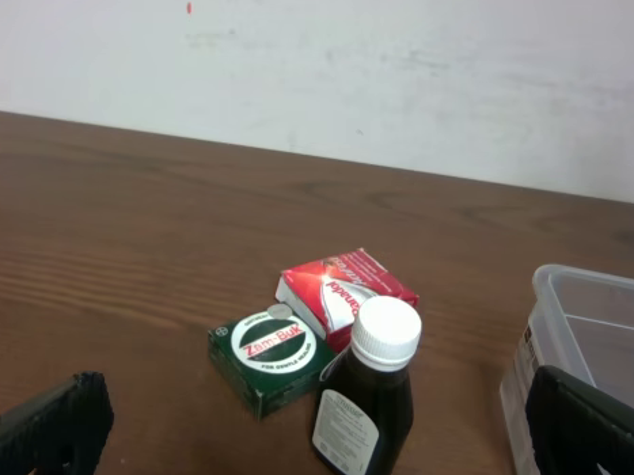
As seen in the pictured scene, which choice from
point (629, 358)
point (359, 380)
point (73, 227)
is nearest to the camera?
point (359, 380)

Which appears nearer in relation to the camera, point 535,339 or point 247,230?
point 535,339

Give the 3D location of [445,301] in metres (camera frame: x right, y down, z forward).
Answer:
(0.113, 0.057, 0.390)

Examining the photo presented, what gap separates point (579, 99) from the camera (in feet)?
1.76

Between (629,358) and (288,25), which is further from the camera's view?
(288,25)

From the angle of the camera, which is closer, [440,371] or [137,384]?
[137,384]

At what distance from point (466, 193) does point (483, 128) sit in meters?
0.09

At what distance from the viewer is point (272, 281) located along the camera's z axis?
0.38 metres

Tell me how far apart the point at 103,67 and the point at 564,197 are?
635 millimetres

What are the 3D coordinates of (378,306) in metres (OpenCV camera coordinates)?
(0.028, 0.032, 0.207)

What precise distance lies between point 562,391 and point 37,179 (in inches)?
20.90

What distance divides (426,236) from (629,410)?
1.352ft

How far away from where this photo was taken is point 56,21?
52.8 centimetres

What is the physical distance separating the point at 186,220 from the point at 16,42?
1.163 feet

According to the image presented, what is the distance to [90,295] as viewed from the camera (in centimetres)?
34.0

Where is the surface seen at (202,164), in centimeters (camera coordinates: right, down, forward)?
(-14.4, -9.1, 55.2)

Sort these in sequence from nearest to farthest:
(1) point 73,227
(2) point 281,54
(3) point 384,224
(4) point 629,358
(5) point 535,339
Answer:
(5) point 535,339 < (4) point 629,358 < (1) point 73,227 < (3) point 384,224 < (2) point 281,54

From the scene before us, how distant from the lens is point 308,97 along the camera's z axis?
557 mm

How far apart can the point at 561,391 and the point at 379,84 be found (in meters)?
0.51

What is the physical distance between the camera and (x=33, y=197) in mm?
442

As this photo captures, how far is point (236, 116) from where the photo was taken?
1.892ft

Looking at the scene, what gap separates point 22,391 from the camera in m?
0.26

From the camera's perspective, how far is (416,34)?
20.07 inches
